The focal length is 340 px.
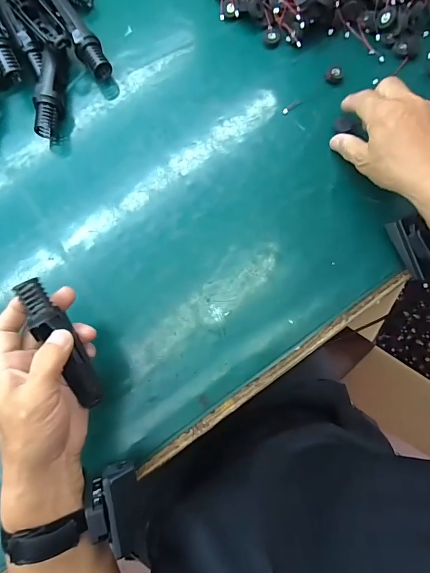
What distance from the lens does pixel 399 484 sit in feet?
0.95

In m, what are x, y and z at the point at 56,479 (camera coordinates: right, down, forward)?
(-0.129, 0.156, 0.277)

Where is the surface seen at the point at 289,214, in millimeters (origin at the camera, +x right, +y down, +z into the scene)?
(85, -83, 398)

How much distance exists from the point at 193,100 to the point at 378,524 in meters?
0.46

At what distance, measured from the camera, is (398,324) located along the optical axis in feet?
2.91

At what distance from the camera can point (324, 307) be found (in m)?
0.38

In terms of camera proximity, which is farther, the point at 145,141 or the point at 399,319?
the point at 399,319

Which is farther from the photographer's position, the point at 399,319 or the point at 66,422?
the point at 399,319

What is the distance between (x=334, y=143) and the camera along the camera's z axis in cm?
40.0

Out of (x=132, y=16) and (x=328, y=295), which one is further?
(x=132, y=16)

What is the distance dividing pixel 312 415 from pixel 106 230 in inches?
14.80

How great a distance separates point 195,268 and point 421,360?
2.485ft

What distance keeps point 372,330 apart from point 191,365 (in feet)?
1.99

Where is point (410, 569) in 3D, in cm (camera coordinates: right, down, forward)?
(11.9, 17.2, 21.0)

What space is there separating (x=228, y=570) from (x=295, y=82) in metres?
0.50

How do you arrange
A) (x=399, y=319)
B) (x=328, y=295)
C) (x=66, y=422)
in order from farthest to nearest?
(x=399, y=319)
(x=328, y=295)
(x=66, y=422)

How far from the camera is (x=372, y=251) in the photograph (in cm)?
38.5

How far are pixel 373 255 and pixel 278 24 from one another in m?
0.30

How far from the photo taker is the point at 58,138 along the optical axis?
409mm

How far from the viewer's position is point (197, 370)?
1.219 ft

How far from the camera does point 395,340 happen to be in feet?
2.93

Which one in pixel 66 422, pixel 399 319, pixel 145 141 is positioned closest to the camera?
pixel 66 422

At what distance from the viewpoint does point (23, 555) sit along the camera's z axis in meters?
0.26
